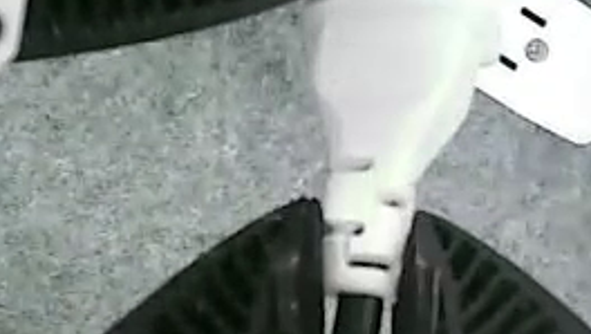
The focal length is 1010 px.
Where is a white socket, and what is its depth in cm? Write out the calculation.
Location: (563, 61)
Edges: (509, 108), (581, 0)
Size in the image = √((581 − 509)² + (108 − 0)²) = 130 px
Real size ≈ 3.0 cm
Distance = focal length × real size / size in the image = 1010 × 3.0 / 130 = 23.3 cm
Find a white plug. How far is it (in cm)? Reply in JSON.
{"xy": [392, 75], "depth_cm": 12.0}
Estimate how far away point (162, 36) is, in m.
0.115
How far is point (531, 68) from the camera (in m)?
0.237
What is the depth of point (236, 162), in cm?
25.4
